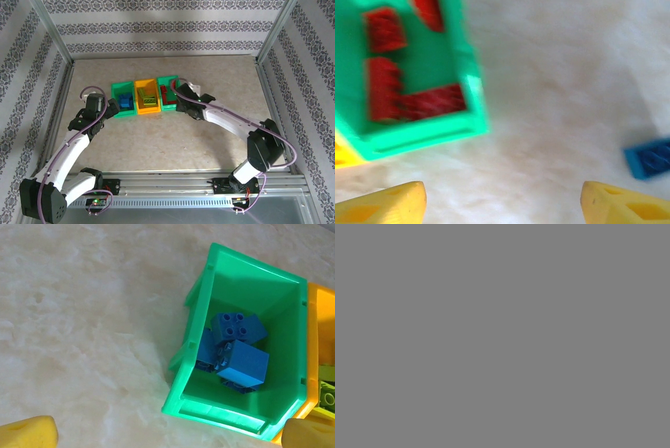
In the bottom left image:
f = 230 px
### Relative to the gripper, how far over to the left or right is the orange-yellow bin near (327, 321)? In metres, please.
0.211 metres right

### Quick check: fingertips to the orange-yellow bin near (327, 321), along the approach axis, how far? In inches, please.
8.5 inches

